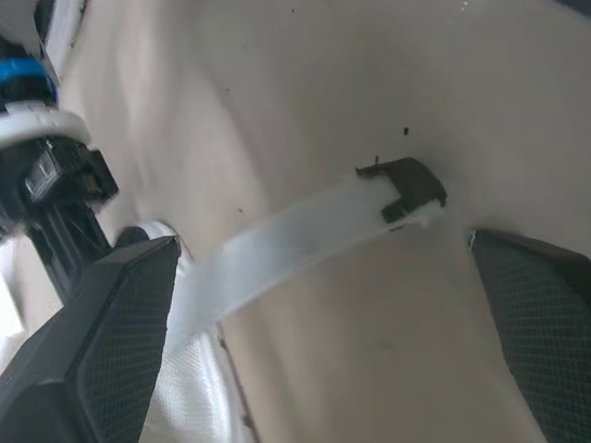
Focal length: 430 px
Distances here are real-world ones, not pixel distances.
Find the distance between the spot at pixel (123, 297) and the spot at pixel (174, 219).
193 millimeters
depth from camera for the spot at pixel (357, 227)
115 millimeters
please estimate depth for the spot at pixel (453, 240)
114 millimeters
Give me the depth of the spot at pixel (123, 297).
68 millimeters
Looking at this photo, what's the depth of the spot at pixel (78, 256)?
192 millimeters
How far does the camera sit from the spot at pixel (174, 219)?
256 millimeters
